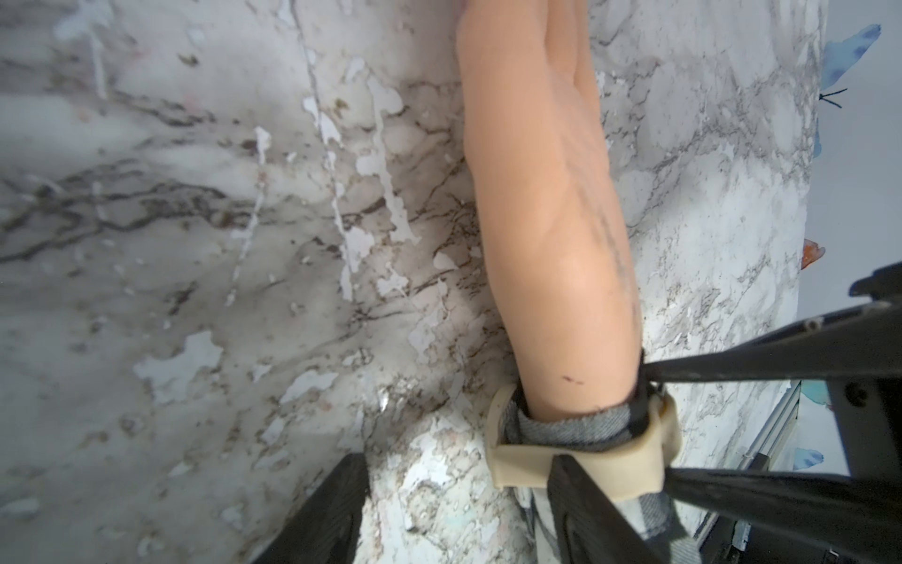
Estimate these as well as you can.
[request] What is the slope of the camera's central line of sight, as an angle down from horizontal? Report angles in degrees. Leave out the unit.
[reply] 56
